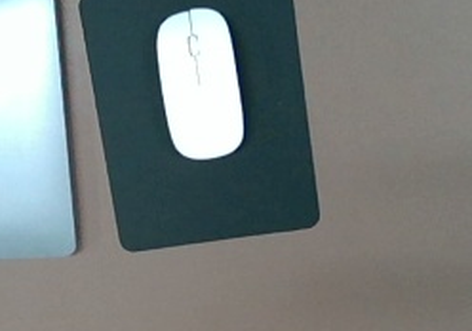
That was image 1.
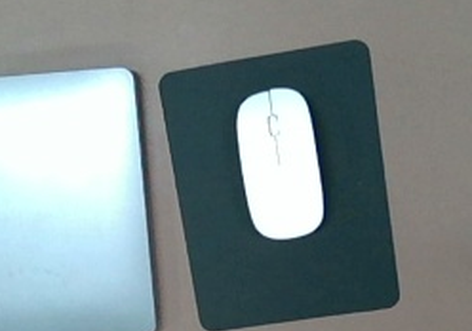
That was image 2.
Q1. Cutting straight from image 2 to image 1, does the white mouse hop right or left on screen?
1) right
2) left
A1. 2

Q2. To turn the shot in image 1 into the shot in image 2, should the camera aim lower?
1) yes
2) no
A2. 2

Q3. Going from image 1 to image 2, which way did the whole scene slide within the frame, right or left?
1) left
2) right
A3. 2

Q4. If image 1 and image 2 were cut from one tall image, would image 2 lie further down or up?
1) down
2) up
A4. 2

